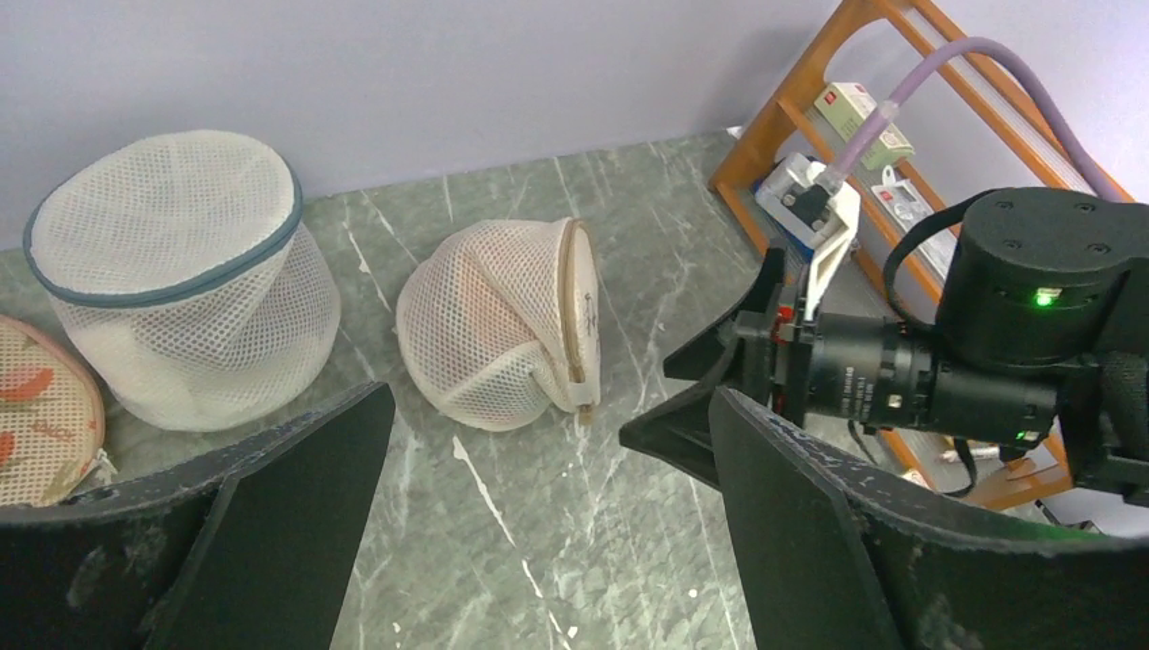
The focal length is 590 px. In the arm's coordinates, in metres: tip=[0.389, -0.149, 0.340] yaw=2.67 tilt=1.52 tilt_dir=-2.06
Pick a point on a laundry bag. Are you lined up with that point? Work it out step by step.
Laundry bag: pixel (504, 322)
Spot straight below the gripper: (408, 617)
Gap right in the picture ≈ 0.030 m
Gap up in the picture ≈ 0.190 m
Picture right, in the arm's axes = (cos(yaw), sin(yaw)) = (cos(2.67), sin(2.67)) = (-0.891, 0.454)
Picture up, in the arm's axes = (-sin(yaw), cos(yaw)) = (-0.454, -0.891)
Move = gap right * picture right + gap up * picture up = 0.030 * (-0.891, 0.454) + 0.190 * (-0.454, -0.891) = (-0.113, -0.156) m
New position = tip + move = (0.389, -0.149) + (-0.113, -0.156) = (0.276, -0.305) m
Length of the move = sqrt((-0.113)^2 + (-0.156)^2) = 0.193 m
Lined up (within 0.02 m)? 0.193 >= 0.02, so no
